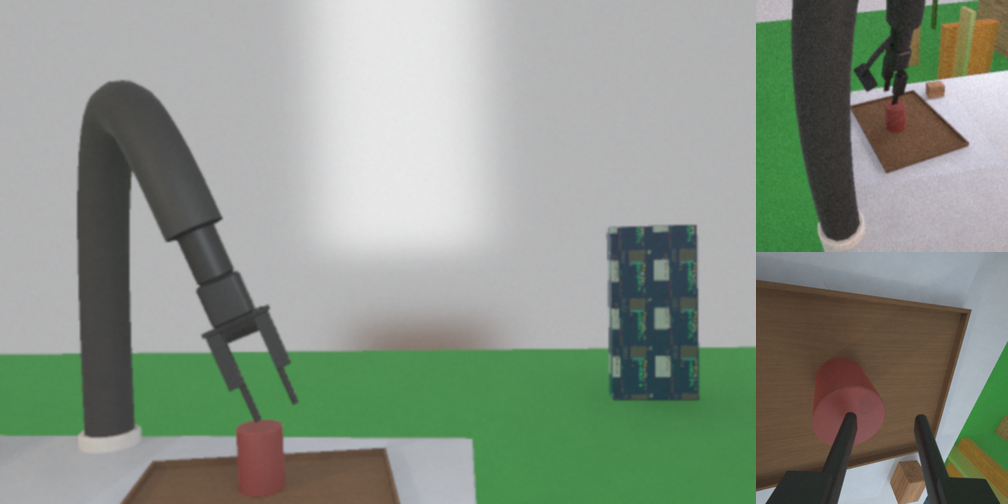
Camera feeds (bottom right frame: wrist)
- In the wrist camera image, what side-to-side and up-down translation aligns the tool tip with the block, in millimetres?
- right: 37 millimetres, down: 182 millimetres
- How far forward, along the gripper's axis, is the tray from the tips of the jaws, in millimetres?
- 88 millimetres
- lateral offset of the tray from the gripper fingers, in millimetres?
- left: 27 millimetres
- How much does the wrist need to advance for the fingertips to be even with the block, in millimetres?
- 84 millimetres
